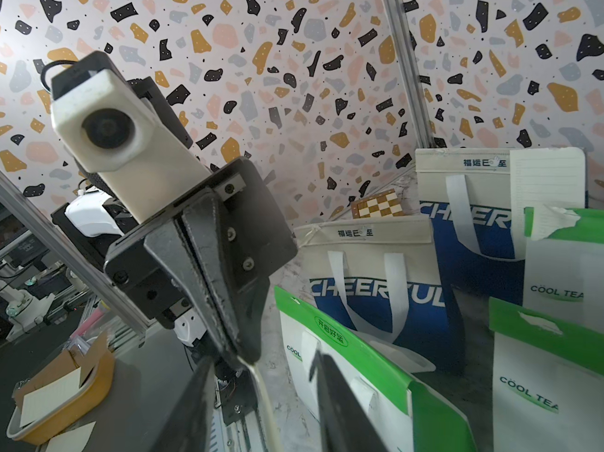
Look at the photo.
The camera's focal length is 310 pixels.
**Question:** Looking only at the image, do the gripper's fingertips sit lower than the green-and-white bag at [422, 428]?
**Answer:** no

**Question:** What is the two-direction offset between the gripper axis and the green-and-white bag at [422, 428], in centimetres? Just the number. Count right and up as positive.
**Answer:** 13.5, -20.6

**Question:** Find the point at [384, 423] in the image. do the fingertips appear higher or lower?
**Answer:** higher

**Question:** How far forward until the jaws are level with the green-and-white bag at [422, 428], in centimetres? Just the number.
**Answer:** 9.7

